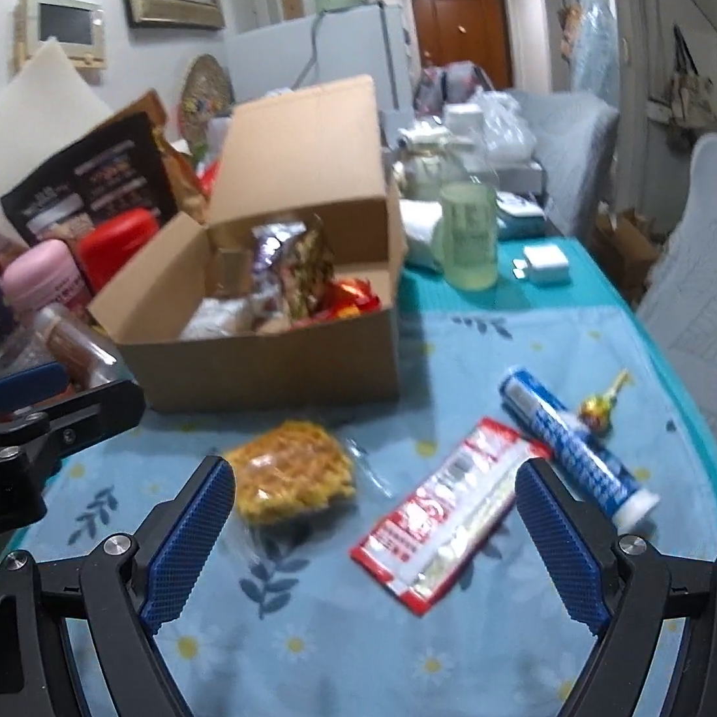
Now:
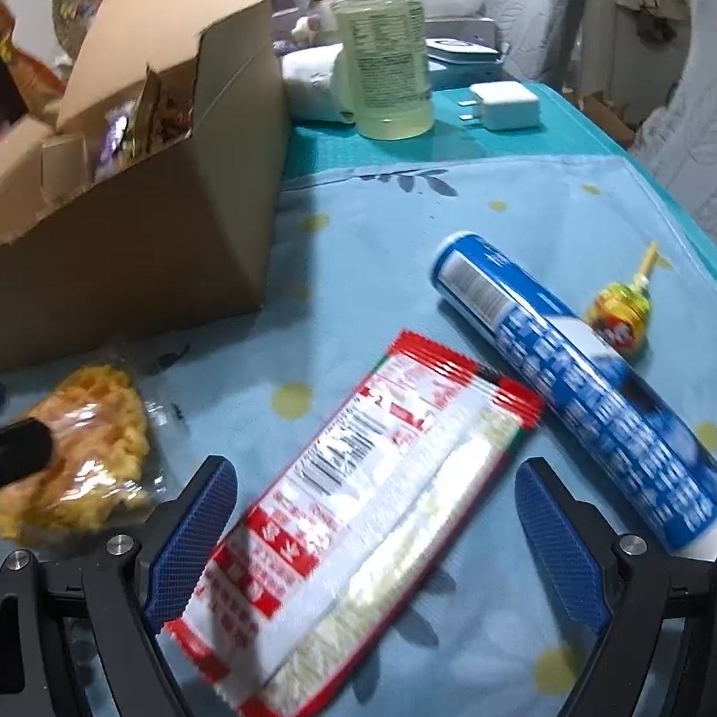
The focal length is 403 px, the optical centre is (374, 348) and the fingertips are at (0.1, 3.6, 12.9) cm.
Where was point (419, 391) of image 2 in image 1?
[492, 444]
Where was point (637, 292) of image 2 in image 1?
[606, 399]
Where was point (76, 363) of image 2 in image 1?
[277, 418]
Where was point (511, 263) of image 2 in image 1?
[540, 385]
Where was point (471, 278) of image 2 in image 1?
[520, 392]
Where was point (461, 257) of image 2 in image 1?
[516, 381]
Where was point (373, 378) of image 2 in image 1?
[469, 437]
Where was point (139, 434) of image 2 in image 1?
[349, 460]
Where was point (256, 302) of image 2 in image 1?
[397, 395]
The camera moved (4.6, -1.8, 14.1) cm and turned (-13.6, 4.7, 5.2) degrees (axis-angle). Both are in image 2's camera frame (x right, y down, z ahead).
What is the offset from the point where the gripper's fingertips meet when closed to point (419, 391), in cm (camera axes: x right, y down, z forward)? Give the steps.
Same point in image 1: (492, 444)
Lens distortion: too large to triangulate
Estimated depth ≈ 13.0 cm
Right of the camera = (x − centre x) × depth ÷ focal length = (419 − 374) × 13.0 ÷ 403 = 1.5 cm
Down from the camera = (y − centre y) × depth ÷ focal length = (391 − 348) × 13.0 ÷ 403 = 1.4 cm
Offset = (right, down, depth) − fingertips = (1.5, 1.4, 13.0) − (0.1, 3.6, 12.9) = (1.4, -2.2, 0.1) cm
Between the fingers? no
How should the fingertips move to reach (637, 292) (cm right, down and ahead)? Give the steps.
Same point in image 1: (606, 399)
Lens distortion: too large to triangulate
Estimated depth ≈ 12.7 cm
Right of the camera ≈ 9.9 cm
Down from the camera ≈ -2.1 cm
Offset = (right, down, depth) − fingertips = (9.9, -2.1, 12.7) − (0.1, 3.6, 12.9) = (9.8, -5.7, -0.2) cm
Between the fingers? no
